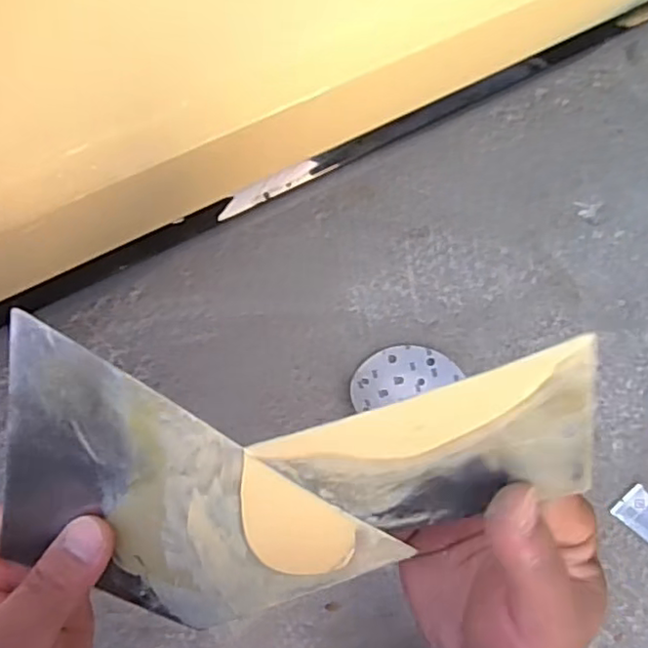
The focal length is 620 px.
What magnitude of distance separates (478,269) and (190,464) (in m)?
0.627

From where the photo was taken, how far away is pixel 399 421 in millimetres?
203

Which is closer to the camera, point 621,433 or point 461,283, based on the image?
point 621,433

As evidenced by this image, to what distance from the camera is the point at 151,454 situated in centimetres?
23.5

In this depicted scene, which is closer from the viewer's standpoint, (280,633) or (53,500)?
(53,500)

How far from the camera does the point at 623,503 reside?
68.7cm

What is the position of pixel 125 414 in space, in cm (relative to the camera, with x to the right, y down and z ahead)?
(-7.3, 3.4, 22.5)

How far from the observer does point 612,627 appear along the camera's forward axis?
0.642m

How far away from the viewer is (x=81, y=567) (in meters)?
0.237

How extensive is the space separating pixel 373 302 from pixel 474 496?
55.9cm

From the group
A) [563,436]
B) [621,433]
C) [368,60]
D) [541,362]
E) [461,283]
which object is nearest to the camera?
[541,362]

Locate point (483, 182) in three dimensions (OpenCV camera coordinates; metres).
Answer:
(0.205, -0.177, 0.842)

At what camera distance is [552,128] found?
873mm

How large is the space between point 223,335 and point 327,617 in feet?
1.163

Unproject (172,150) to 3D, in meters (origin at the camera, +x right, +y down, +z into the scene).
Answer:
(-0.081, -0.090, 0.348)

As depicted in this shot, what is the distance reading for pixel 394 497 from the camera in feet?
0.779

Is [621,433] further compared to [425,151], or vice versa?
[425,151]

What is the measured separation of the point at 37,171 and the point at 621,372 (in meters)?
0.670

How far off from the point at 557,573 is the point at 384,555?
0.073 m

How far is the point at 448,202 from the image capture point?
0.835 m

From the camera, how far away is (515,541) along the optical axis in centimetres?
21.3

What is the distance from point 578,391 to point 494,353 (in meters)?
0.583

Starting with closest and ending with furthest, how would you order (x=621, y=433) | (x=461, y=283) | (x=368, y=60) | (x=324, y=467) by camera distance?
(x=324, y=467) < (x=368, y=60) < (x=621, y=433) < (x=461, y=283)
